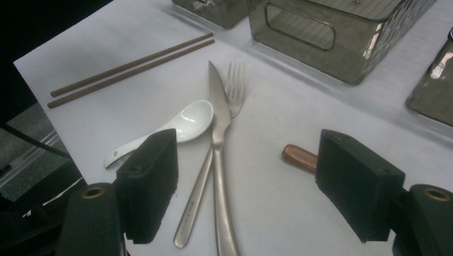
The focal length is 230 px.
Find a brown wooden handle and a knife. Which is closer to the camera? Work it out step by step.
Brown wooden handle: pixel (295, 154), depth: about 20.8 cm
Knife: pixel (225, 237), depth: about 18.8 cm
Depths: 18.8 < 20.8
Closer to the camera: knife
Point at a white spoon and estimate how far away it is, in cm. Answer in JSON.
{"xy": [190, 122], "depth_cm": 24.5}
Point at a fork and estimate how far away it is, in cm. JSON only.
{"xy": [235, 86], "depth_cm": 27.1}
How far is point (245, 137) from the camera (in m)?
0.237
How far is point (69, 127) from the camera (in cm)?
29.5
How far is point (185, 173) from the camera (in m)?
0.229
